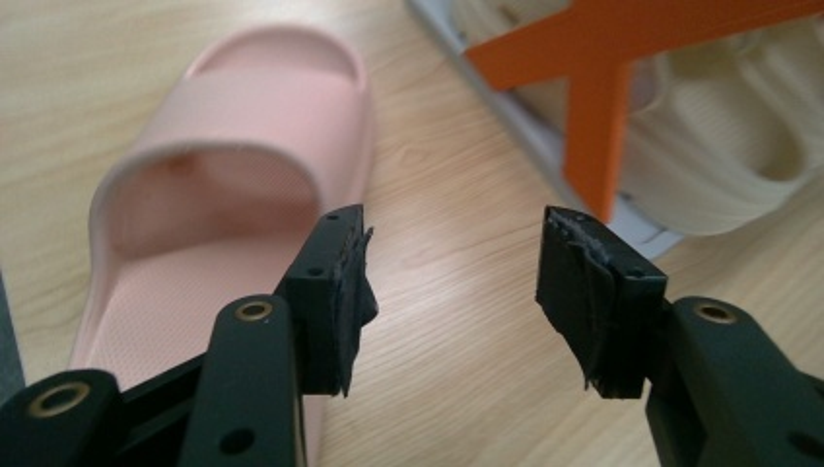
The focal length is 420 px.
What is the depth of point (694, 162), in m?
0.217
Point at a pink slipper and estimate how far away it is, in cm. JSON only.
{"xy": [205, 216], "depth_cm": 20.4}
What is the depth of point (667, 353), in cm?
7.2
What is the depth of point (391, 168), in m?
0.244
